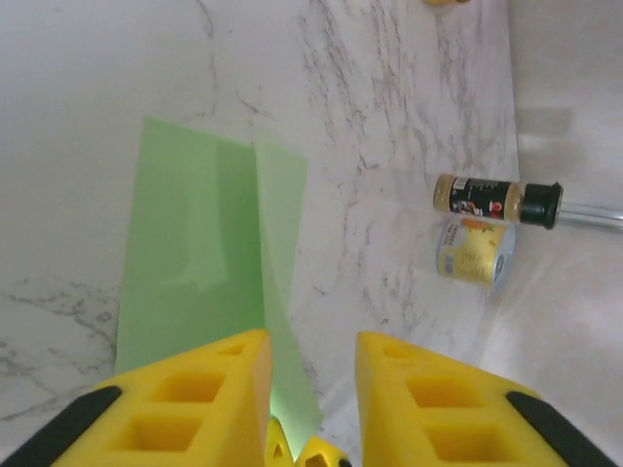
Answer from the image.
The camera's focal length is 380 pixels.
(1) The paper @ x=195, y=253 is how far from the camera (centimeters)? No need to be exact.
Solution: 17cm.
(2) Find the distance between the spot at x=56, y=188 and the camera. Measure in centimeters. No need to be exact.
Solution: 12cm.
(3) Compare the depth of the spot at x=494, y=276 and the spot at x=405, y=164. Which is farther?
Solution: The spot at x=494, y=276.
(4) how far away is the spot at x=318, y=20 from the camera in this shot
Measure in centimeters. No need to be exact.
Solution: 20cm.
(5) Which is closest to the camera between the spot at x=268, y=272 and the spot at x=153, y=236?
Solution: The spot at x=153, y=236.
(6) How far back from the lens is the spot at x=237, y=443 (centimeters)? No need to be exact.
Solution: 6cm.
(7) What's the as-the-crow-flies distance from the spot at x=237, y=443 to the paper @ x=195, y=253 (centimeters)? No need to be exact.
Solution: 12cm.
